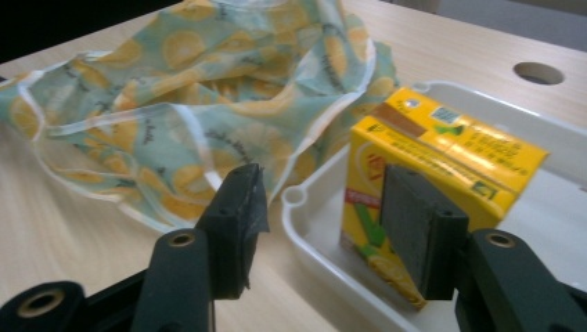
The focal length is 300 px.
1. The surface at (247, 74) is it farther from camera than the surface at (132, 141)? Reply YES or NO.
YES
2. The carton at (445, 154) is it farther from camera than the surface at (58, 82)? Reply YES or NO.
NO
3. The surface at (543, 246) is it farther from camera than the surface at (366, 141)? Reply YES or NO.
YES
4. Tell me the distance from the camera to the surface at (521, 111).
approx. 23.8 cm
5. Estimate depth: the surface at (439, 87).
approx. 27.2 cm
